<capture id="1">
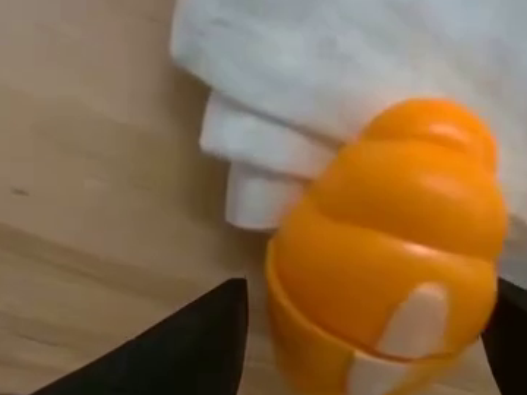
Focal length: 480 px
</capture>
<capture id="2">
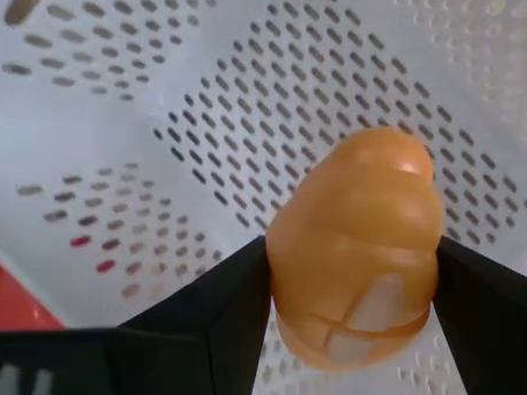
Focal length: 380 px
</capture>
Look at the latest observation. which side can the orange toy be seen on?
Right.

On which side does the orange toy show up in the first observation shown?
Right.

